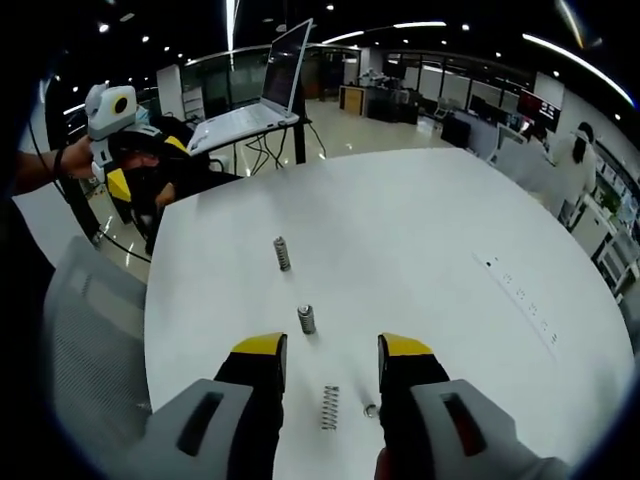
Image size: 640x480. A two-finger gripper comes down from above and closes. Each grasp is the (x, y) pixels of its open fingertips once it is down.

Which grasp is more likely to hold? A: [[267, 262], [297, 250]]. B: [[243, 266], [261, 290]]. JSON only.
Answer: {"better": "A", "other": "misses"}

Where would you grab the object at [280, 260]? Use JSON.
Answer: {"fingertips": [[267, 266], [296, 247]]}

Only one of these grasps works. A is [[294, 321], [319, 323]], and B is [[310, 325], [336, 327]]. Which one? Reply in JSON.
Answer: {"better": "A", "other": "finger_hits_object"}

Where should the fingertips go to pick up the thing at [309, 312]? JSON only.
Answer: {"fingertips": [[302, 303], [311, 340]]}

